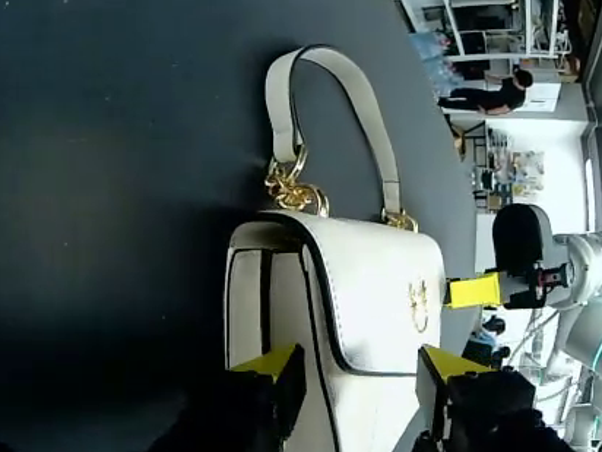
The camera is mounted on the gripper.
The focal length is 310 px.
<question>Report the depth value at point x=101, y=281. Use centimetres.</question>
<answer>8.7cm</answer>
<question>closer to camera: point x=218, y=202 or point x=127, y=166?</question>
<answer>Point x=127, y=166</answer>
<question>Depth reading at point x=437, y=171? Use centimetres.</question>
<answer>50.6cm</answer>
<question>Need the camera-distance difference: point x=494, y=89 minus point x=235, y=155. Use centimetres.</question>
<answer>321.2cm</answer>
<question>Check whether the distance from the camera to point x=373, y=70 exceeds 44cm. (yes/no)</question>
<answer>No</answer>
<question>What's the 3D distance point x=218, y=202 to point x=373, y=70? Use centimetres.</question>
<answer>21.6cm</answer>
